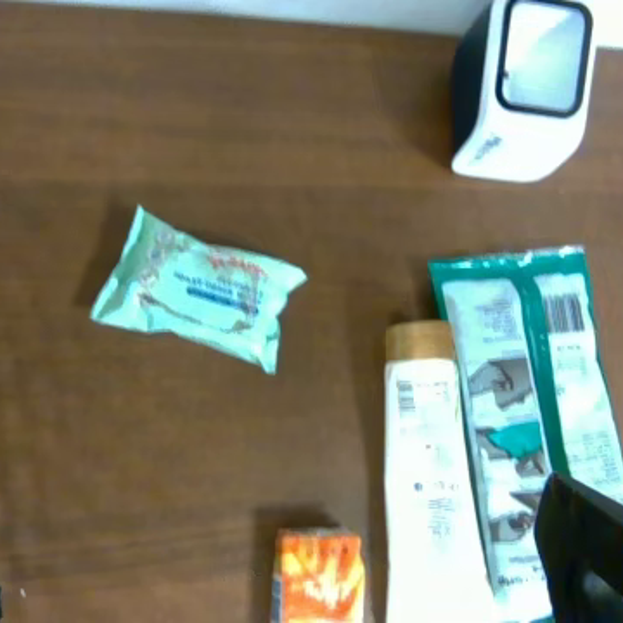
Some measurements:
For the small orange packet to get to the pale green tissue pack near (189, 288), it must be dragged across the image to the left.
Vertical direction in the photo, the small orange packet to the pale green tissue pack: up.
